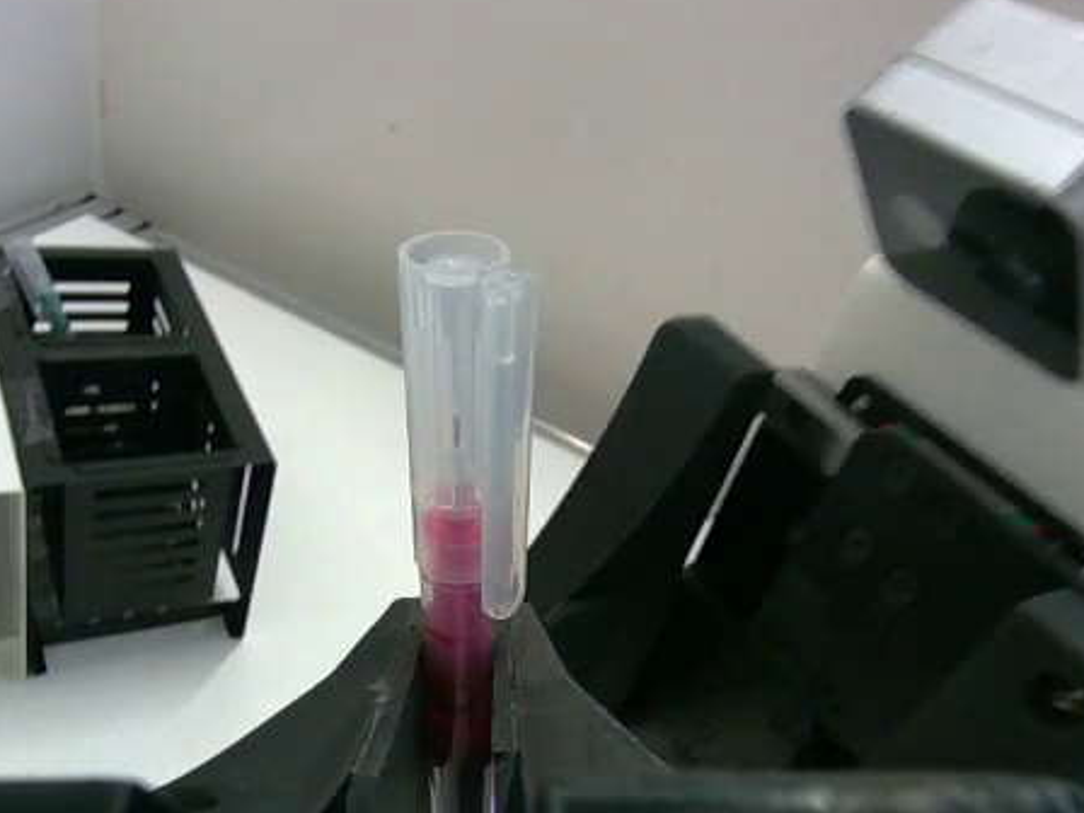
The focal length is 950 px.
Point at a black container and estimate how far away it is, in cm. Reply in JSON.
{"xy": [107, 555], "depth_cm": 44.4}
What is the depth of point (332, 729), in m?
0.093
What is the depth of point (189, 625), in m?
0.515
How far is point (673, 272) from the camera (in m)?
0.724
